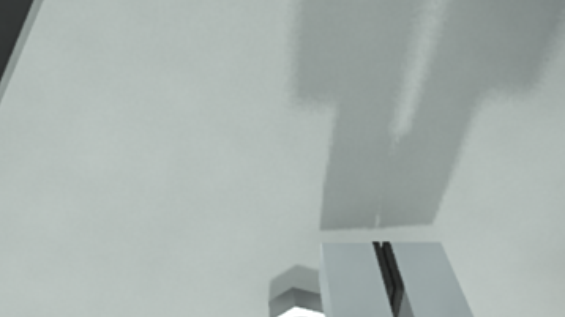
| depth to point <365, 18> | 4.4 inches |
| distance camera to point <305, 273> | 5.9 inches |
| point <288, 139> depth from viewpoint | 5.0 inches |
